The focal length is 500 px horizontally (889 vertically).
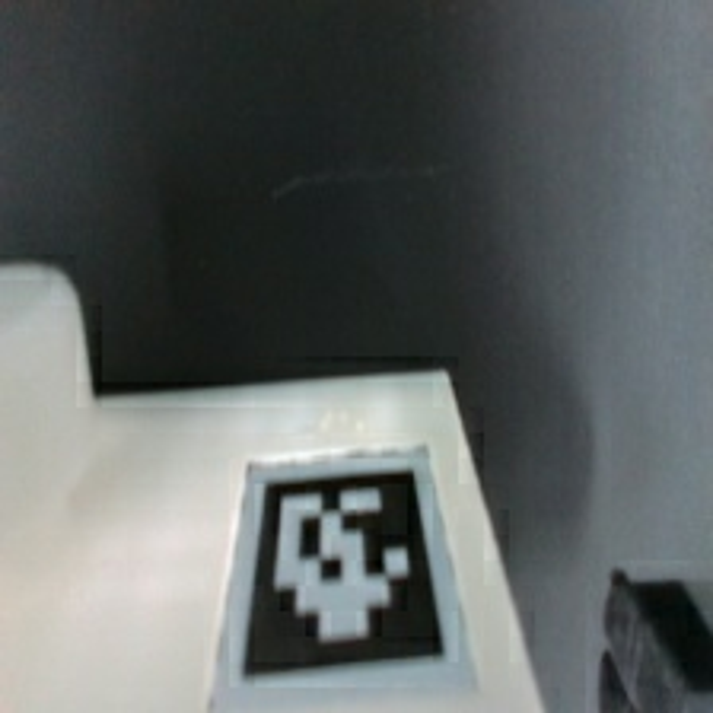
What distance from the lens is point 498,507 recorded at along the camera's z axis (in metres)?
0.091

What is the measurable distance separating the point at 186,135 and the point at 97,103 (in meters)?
0.013

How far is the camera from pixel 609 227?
3.16 inches

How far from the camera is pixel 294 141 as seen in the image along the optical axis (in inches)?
2.96

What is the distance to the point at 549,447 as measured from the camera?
0.089m

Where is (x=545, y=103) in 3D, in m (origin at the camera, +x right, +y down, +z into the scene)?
(0.028, -0.021, 0.075)

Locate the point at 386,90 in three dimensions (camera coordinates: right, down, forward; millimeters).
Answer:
(4, -22, 74)

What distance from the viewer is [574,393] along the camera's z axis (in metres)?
0.086

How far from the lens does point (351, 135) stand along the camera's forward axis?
75 millimetres

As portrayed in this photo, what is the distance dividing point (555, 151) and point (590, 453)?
3.2 cm

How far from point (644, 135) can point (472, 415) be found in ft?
0.117

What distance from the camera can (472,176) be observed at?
77 millimetres

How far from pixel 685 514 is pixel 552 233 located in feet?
0.138

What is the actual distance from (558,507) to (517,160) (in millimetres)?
37

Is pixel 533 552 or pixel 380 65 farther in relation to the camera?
pixel 533 552

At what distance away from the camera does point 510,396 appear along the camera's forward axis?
8.6cm

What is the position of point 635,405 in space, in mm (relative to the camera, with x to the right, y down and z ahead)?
(47, 5, 87)

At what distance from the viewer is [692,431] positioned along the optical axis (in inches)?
3.49
